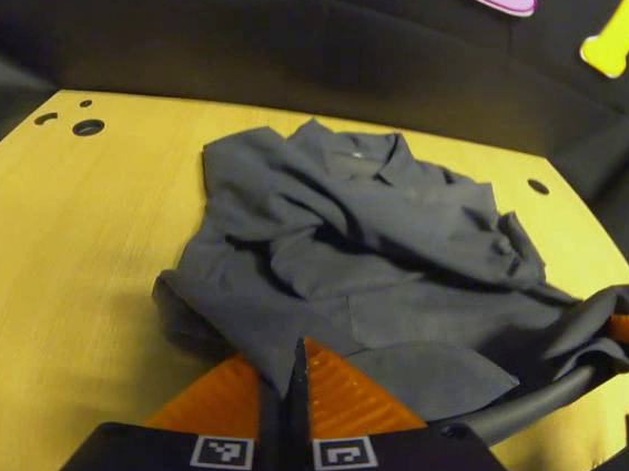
true distance the black cloth wall located at (243,26) to the point at (184,28) (millimeters):
90
distance the dark grey button shirt located at (354,248) to the yellow wooden table located at (20,268) (millimeters):
362
farther target (the black cloth wall located at (243,26), the point at (227,104)):
point at (227,104)
distance from camera to the dark grey button shirt located at (354,248) (millimeters):
383
the yellow wooden table located at (20,268) or the point at (315,114) nearer camera:
yellow wooden table located at (20,268)
camera depth of the point at (100,171) (millimeters):
406
